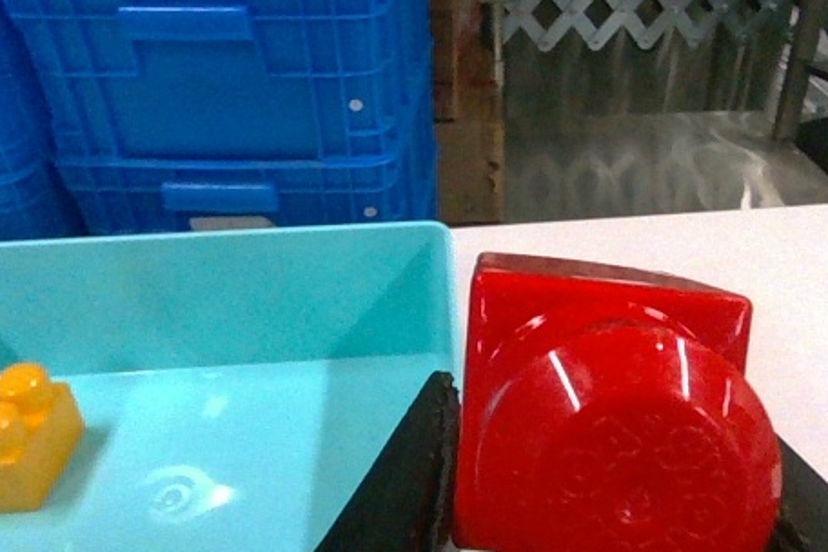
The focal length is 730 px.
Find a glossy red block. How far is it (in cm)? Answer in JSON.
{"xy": [620, 458], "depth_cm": 6.4}
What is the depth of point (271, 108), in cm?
64.0
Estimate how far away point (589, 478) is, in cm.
6.4
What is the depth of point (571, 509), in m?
0.064
